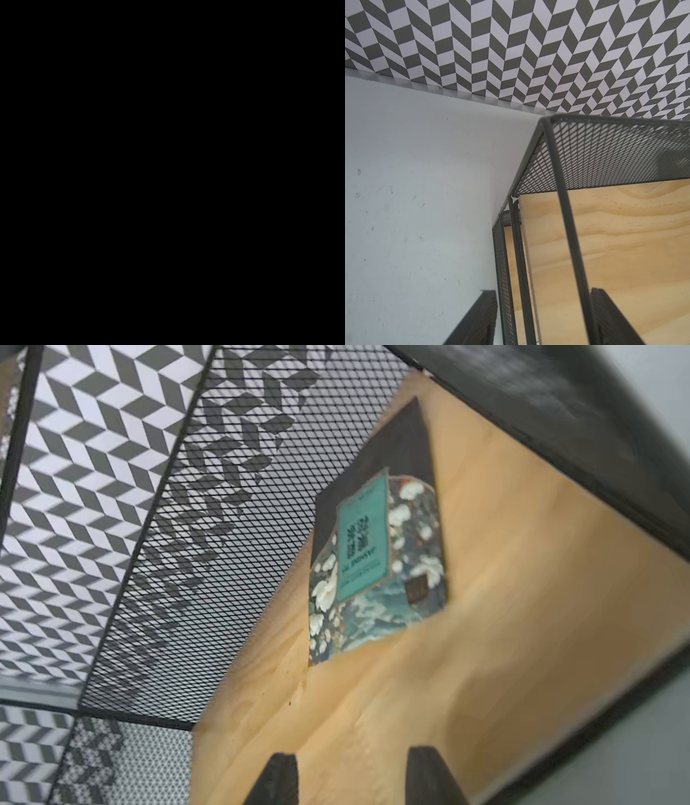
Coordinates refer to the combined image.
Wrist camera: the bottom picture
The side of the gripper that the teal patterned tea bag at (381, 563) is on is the right.
